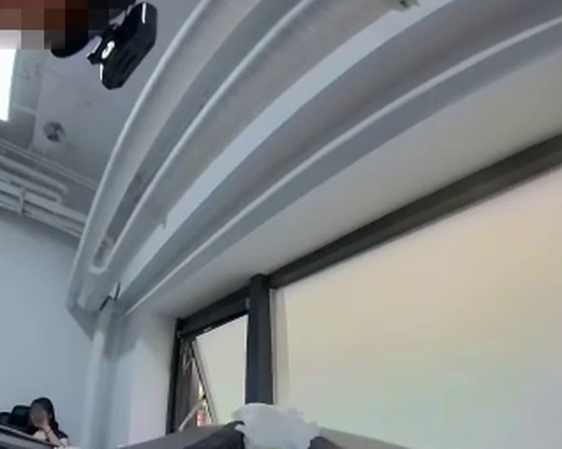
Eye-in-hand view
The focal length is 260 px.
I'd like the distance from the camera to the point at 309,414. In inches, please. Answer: 32.5 in.
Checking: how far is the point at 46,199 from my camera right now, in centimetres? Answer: 185.4 cm.
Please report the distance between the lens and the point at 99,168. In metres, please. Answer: 2.150 m.
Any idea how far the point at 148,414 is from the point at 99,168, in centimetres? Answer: 209.0 cm.
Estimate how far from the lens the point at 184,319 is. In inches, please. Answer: 65.5 in.
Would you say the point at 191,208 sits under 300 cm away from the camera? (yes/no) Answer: Yes.
